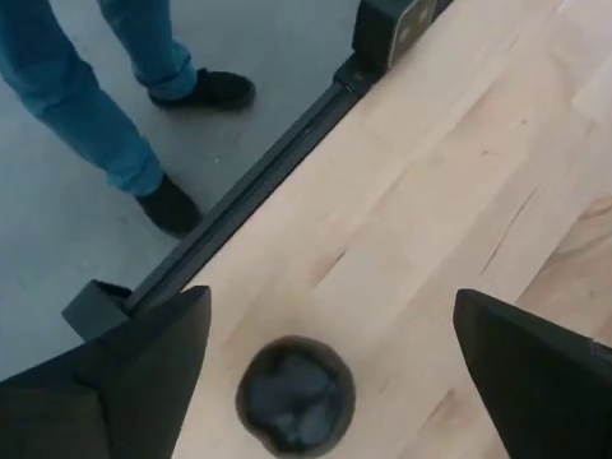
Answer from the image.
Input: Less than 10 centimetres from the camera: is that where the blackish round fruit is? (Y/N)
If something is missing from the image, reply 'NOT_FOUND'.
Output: N.
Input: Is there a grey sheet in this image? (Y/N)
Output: N.
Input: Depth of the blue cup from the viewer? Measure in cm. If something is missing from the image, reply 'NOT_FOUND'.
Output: NOT_FOUND
